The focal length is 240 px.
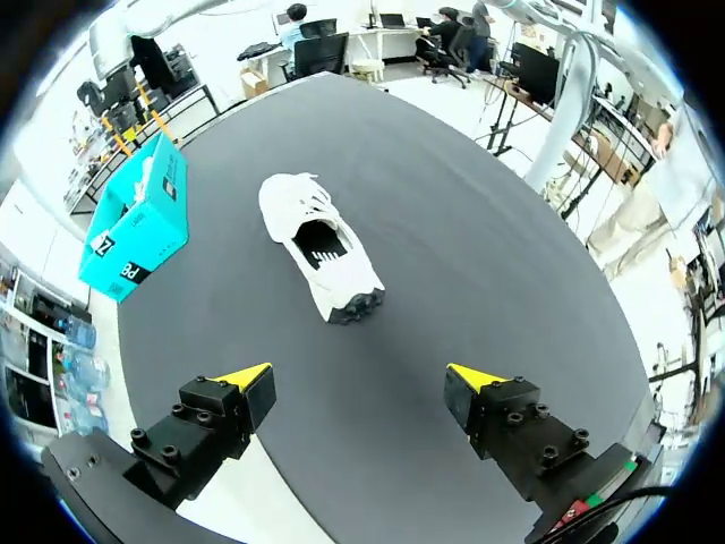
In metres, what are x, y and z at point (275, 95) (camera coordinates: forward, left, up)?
(0.693, 0.332, 0.711)

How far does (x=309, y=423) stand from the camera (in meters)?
0.26

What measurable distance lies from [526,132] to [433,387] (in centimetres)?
286.5

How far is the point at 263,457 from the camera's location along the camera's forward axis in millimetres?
231

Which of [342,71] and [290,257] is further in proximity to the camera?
[342,71]

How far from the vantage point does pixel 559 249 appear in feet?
1.10

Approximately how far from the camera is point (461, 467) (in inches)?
8.65

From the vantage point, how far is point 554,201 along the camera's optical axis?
85.1cm

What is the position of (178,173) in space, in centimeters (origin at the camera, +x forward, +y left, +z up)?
(46.4, 49.5, 28.1)

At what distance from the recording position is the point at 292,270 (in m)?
0.36

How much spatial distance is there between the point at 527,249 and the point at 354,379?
0.35m

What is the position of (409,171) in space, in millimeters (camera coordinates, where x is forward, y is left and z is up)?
(427, -95, 206)

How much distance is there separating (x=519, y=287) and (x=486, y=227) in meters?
0.12

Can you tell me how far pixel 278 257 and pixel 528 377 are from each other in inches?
16.83

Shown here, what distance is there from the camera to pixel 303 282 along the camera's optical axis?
0.35 metres

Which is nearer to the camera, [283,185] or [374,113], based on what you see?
[283,185]

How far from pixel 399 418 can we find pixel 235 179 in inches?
22.60

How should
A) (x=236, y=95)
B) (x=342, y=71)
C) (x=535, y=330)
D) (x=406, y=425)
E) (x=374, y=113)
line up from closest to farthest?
1. (x=406, y=425)
2. (x=535, y=330)
3. (x=374, y=113)
4. (x=342, y=71)
5. (x=236, y=95)

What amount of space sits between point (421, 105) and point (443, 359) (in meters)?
2.52

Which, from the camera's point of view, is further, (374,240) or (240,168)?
(240,168)

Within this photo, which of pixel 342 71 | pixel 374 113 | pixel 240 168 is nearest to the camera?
pixel 240 168

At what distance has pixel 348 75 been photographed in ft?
6.77

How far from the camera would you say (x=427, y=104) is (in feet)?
6.32
